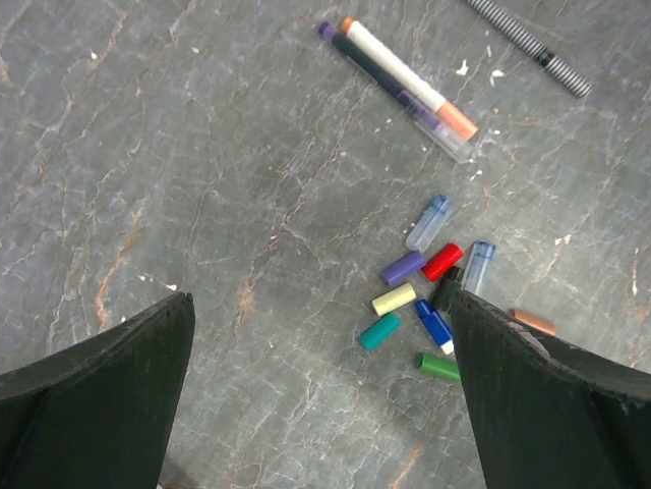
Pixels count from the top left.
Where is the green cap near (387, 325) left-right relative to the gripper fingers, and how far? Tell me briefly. Probably 0.046 m to the right.
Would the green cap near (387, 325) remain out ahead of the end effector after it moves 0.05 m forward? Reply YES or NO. YES
